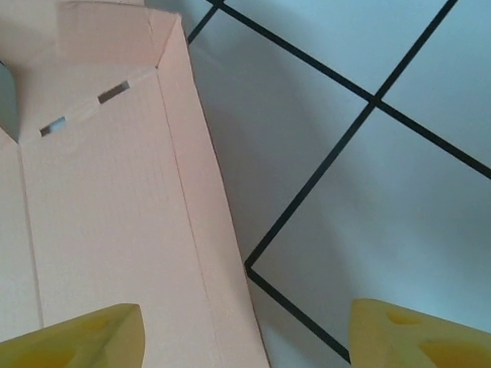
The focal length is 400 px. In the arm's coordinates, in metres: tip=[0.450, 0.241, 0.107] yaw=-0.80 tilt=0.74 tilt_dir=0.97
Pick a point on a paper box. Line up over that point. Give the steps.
Paper box: at (97, 211)
Where the gripper would land: (280, 300)
Offset right in the image ≈ -0.094 m
Offset up in the image ≈ 0.045 m
Image right, in the arm's axes = (cos(yaw), sin(yaw)) = (cos(-0.80), sin(-0.80)) = (0.697, -0.717)
Image up, in the arm's axes = (-sin(yaw), cos(yaw)) = (0.717, 0.697)
Move = offset right × image right + offset up × image up = -0.094 × (0.697, -0.717) + 0.045 × (0.717, 0.697) = (-0.033, 0.099) m
Target = tip + move = (0.450, 0.241) + (-0.033, 0.099) = (0.417, 0.340) m
Length of the move = √((-0.033)² + 0.099²) = 0.104 m
Lined up before moving (within 0.02 m)? 0.104 ≥ 0.02, so no
